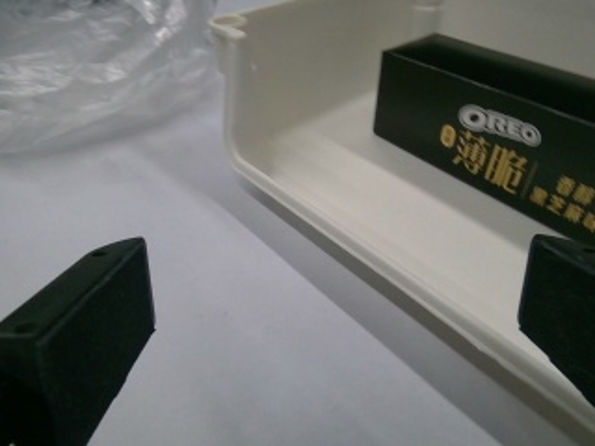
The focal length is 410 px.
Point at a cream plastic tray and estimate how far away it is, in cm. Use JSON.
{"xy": [439, 238], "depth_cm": 19.8}
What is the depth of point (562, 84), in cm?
19.3
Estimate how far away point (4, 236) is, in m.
0.203
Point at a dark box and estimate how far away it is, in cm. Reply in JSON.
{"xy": [564, 144], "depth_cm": 17.6}
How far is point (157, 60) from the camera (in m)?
0.231
